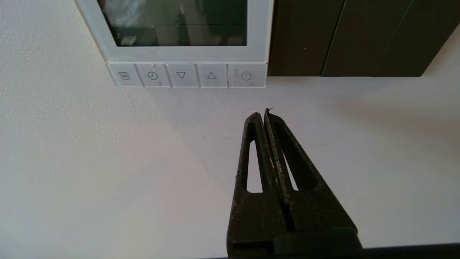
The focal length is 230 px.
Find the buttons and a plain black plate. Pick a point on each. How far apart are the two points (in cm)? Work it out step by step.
Buttons: at (187, 76), depth: about 12.3 cm
Plain black plate: at (341, 36), depth: about 11.0 cm
Offset in the image plane: about 7.8 cm
Depth offset = 12.3 - 11.0 = 1.3 cm
Total distance = sqrt(offset in the image plane^2 + depth offset^2) = sqrt(7.8^2 + 1.3^2) = 7.9 cm
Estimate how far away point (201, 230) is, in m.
0.254
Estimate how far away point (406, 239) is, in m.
0.263
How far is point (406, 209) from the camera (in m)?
0.223
